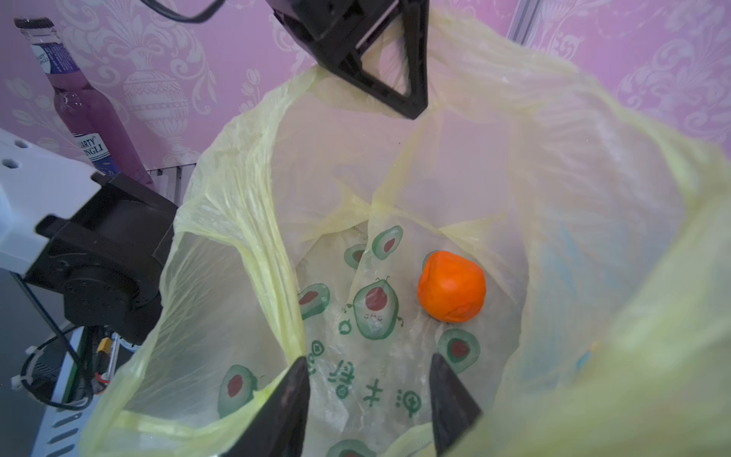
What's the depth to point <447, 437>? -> 74 mm
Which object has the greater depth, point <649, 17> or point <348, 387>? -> Point <649, 17>
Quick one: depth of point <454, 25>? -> 139 mm
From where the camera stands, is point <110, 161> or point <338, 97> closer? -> Point <338, 97>
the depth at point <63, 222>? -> 159 mm
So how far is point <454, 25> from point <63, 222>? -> 257 mm
